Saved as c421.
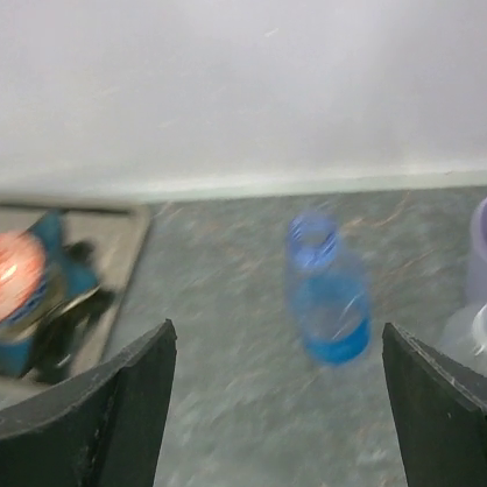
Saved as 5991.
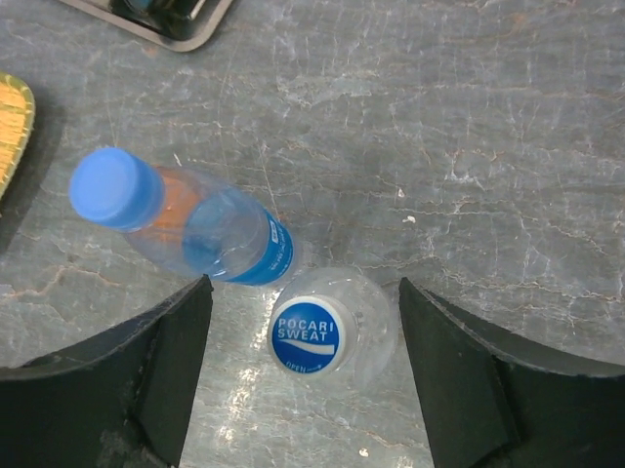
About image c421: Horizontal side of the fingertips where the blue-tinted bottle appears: right
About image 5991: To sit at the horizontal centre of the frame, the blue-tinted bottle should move right.
